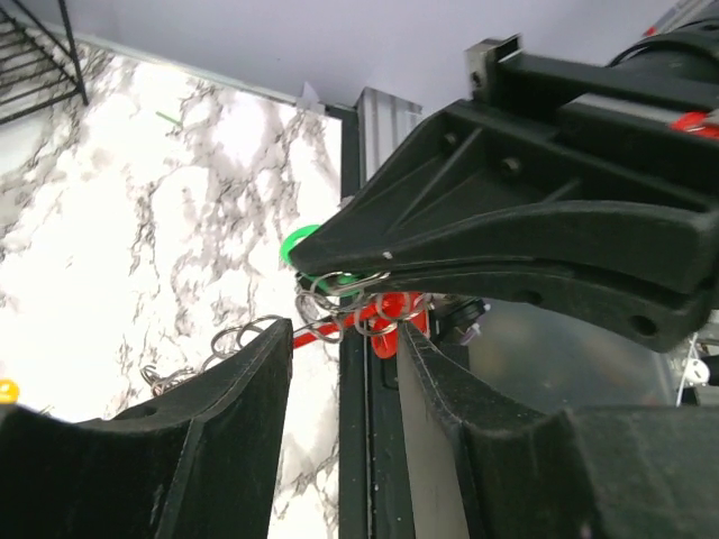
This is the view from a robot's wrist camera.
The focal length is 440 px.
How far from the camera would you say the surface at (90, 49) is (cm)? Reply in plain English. Roughly 46.8 cm.
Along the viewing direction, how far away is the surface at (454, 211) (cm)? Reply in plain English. Somewhere near 14.4 cm.
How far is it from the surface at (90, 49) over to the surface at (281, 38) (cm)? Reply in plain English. Approximately 21.0 cm.
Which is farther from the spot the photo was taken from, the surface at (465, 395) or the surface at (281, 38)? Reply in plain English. The more distant is the surface at (281, 38).
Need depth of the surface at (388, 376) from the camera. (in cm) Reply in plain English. Somewhere near 47.1 cm.
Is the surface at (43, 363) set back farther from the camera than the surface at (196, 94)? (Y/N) N
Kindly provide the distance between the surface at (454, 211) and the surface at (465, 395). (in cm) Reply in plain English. approx 7.5 cm
